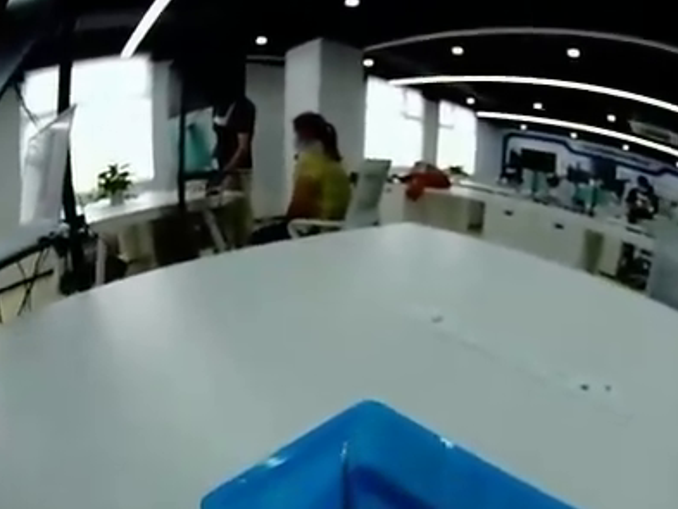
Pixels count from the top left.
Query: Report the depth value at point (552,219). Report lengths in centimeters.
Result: The camera is 221.4 cm from point (552,219).
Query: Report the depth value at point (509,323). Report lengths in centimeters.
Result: The camera is 44.5 cm from point (509,323).
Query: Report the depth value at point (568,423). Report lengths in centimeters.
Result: The camera is 25.1 cm from point (568,423).
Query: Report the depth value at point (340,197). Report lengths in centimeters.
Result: The camera is 198.2 cm from point (340,197).
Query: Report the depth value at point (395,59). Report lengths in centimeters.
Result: The camera is 457.8 cm from point (395,59).
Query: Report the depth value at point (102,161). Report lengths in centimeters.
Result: The camera is 352.1 cm from point (102,161).
